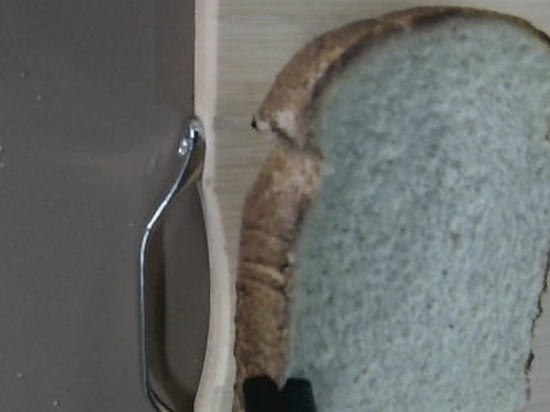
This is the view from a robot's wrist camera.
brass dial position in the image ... Can't see any brass dial
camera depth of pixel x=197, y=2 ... 165mm
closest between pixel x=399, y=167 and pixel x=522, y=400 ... Pixel x=399, y=167
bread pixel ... x=433, y=246
